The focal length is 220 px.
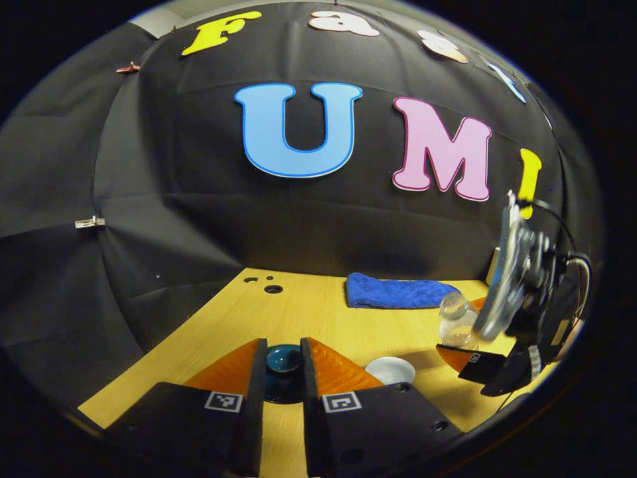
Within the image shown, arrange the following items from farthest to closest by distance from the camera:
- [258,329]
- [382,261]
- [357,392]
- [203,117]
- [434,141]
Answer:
[382,261] > [434,141] > [203,117] > [258,329] > [357,392]

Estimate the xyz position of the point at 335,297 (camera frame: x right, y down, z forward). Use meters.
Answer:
(0.054, 0.196, 0.616)

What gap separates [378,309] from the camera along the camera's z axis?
0.555 metres

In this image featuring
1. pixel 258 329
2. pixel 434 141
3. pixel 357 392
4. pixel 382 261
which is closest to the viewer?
pixel 357 392

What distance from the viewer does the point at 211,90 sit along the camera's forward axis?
16.51 inches

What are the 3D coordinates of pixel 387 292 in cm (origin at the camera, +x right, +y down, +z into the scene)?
(21.5, 18.2, 62.0)

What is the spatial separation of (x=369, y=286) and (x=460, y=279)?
41.4 cm

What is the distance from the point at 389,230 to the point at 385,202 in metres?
0.098

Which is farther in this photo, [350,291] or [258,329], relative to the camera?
[350,291]

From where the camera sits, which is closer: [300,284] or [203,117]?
[203,117]

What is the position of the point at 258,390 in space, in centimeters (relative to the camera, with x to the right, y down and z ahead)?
(-2.3, 7.8, 7.1)

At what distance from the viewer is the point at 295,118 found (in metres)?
0.482

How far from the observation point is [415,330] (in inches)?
17.43

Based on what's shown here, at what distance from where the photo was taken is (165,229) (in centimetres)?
56.0

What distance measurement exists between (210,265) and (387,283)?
61.8 cm

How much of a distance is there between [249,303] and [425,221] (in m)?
0.584

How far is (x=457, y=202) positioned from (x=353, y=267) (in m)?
0.433

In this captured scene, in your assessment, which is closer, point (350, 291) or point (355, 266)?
point (350, 291)

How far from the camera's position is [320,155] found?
526mm

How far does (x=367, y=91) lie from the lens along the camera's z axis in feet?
1.471

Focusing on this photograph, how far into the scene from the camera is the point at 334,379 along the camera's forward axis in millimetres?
84

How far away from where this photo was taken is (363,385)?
3.02 inches

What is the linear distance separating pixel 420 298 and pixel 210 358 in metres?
0.576
